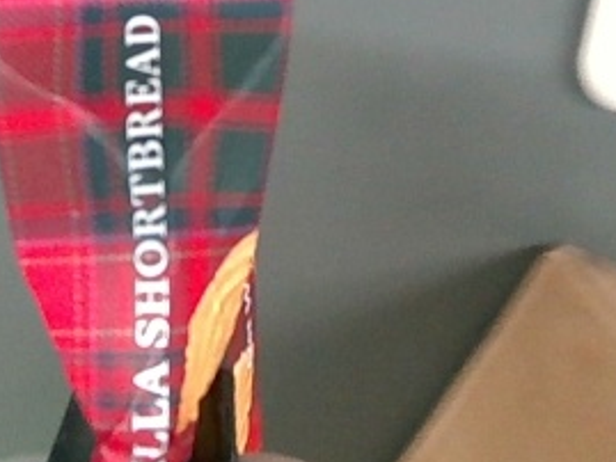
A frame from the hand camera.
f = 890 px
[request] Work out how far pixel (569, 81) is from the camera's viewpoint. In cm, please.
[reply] ~57.2 centimetres
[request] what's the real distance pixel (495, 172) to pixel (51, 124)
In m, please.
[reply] ~0.512 metres
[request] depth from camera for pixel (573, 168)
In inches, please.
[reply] ~23.6 inches
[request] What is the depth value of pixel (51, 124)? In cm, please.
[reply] ~10.6 centimetres
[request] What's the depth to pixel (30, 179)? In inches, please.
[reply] ~4.2 inches
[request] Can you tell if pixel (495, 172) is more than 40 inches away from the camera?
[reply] no
